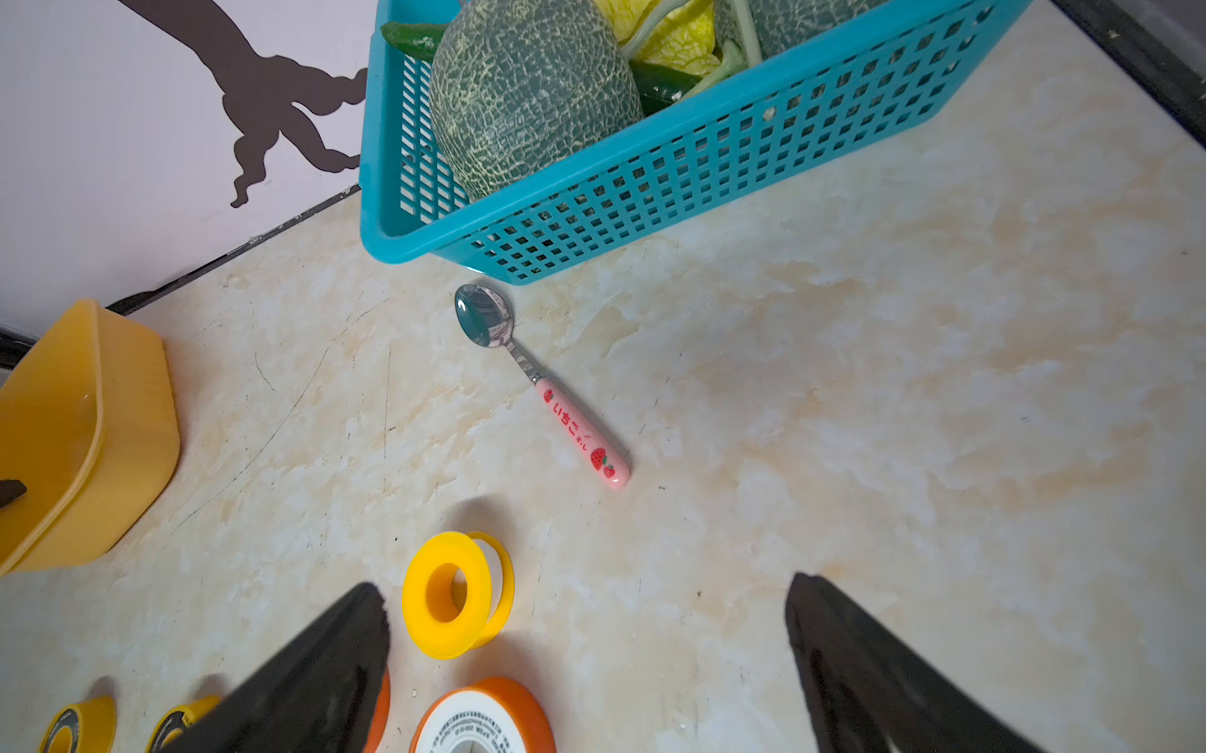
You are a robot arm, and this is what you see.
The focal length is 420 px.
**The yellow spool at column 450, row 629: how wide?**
0.062 meters

